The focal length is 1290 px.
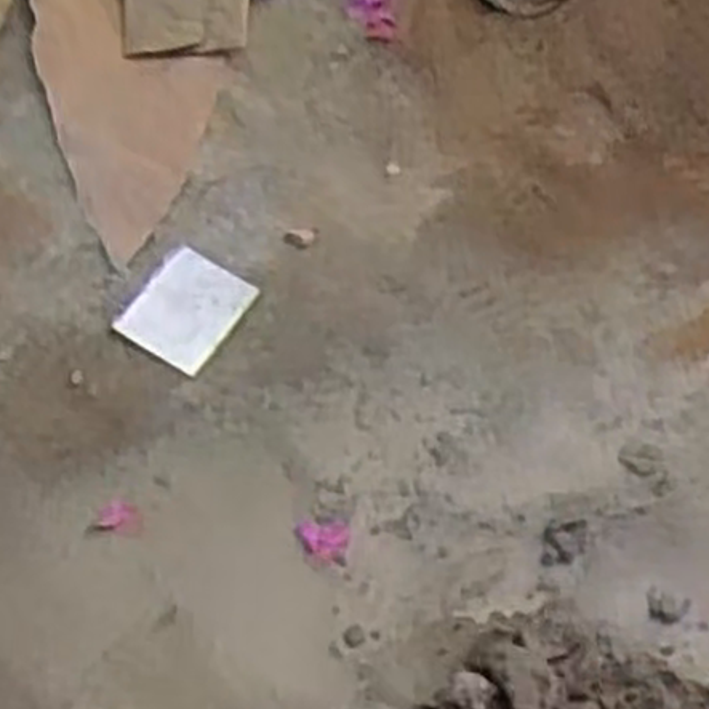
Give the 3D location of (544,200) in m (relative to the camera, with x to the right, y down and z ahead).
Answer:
(0.182, -0.147, 1.222)

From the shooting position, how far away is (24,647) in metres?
0.968

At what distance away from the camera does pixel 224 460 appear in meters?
1.051

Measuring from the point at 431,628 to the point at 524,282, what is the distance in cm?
36.1

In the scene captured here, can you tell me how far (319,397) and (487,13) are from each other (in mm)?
439

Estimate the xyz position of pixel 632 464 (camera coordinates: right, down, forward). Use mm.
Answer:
(223, 88, 1024)

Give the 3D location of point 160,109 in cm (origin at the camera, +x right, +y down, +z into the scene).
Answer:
(-18.2, -23.1, 121.6)

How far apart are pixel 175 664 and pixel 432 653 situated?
0.622ft

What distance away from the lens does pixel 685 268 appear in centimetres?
116.0

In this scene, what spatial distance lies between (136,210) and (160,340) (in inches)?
5.10

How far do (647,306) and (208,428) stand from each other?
399 millimetres

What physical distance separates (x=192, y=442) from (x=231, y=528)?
3.38 inches

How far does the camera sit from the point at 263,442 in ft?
3.500

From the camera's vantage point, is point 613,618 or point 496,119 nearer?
point 613,618

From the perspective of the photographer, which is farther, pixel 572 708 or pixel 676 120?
pixel 676 120

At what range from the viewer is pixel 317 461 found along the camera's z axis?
3.462 feet

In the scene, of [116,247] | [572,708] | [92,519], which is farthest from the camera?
[116,247]

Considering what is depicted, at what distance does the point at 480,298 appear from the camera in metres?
1.166

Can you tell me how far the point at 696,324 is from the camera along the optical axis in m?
1.120

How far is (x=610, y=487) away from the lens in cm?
101.1

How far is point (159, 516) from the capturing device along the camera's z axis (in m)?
1.025

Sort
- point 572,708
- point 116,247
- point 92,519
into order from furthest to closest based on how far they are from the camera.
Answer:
point 116,247
point 92,519
point 572,708
